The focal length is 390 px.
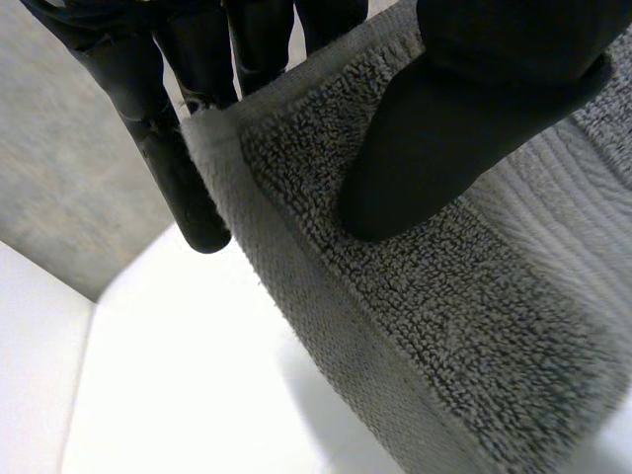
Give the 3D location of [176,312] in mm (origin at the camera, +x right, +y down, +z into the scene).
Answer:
(-142, 73, 389)

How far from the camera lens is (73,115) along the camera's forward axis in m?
0.543

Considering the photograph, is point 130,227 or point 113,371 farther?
point 130,227

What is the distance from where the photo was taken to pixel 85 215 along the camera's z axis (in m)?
0.586

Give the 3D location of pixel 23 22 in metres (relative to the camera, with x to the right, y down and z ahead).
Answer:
(-0.376, -0.279, 0.493)

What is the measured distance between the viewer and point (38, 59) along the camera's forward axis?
0.509 meters

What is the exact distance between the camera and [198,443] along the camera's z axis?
0.236 metres

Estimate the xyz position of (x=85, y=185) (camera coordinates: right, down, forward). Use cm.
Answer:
(-34.5, -8.2, 57.4)

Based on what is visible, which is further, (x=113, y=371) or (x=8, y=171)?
(x=8, y=171)

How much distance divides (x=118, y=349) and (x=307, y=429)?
0.314 meters

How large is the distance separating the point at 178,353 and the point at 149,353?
0.053 metres

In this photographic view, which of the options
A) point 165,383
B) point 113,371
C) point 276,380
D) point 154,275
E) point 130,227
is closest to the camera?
point 276,380

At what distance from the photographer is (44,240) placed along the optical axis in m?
0.575

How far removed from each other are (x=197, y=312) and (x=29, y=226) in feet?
1.243

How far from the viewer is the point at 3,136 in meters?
0.519

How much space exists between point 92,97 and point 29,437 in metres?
0.438

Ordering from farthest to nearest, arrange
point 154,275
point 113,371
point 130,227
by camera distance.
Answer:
1. point 130,227
2. point 154,275
3. point 113,371

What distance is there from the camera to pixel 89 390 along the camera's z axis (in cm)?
39.3

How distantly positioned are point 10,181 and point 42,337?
9.56 inches

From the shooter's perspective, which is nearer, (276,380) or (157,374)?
(276,380)

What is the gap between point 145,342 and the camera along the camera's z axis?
0.388m

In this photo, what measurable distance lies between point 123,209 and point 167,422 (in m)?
0.425

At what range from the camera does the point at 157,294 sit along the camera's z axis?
0.461 meters
